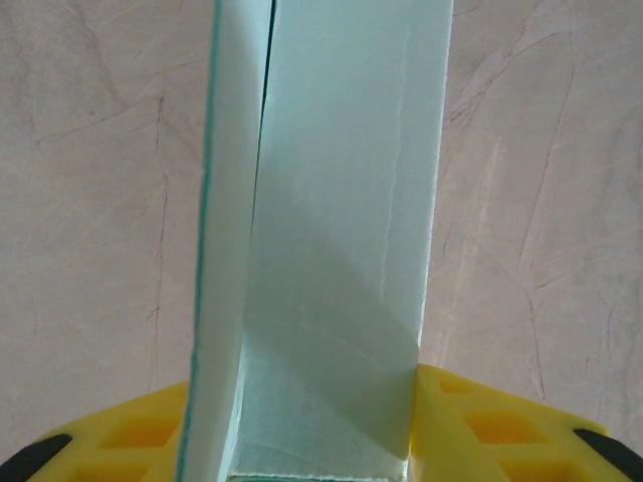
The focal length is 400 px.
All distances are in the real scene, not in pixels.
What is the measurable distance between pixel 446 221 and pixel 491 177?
0.03 m

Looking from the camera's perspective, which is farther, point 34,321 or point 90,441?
point 34,321

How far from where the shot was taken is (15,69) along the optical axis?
17.6 centimetres

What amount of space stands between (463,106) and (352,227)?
141 mm

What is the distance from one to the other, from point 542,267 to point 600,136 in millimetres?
73

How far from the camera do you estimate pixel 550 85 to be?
7.66 inches

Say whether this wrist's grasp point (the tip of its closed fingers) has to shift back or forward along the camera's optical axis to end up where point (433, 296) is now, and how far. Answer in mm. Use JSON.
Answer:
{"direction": "forward", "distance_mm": 96}

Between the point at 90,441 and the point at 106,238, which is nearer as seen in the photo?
the point at 90,441

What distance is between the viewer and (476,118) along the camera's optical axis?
19.2 cm

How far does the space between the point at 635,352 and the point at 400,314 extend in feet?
0.61

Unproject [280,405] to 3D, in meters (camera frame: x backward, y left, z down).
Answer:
(-0.081, 0.007, 0.033)

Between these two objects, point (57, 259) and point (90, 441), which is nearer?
point (90, 441)

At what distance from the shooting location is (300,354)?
0.267ft

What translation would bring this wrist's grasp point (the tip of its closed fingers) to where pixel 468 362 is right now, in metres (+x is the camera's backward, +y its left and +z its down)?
(-0.097, -0.073, 0.023)

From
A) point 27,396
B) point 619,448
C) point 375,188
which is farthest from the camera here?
point 27,396

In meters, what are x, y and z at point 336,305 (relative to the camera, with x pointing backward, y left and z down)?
(-0.082, -0.004, 0.013)

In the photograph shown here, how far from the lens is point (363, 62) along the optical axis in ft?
0.27

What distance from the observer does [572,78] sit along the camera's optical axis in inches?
7.70

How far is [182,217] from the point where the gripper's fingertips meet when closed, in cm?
11.7

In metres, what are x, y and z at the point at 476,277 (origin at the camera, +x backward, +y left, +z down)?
(-0.191, -0.078, 0.017)

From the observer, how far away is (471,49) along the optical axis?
192mm

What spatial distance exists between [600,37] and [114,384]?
289mm

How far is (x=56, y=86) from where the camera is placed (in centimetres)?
17.7

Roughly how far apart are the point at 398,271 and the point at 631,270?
0.595 ft

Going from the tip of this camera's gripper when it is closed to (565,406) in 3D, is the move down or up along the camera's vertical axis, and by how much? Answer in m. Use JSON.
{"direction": "down", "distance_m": 0.046}

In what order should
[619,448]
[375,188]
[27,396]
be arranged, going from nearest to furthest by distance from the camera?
[619,448] < [375,188] < [27,396]

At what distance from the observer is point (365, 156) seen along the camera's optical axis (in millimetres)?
83
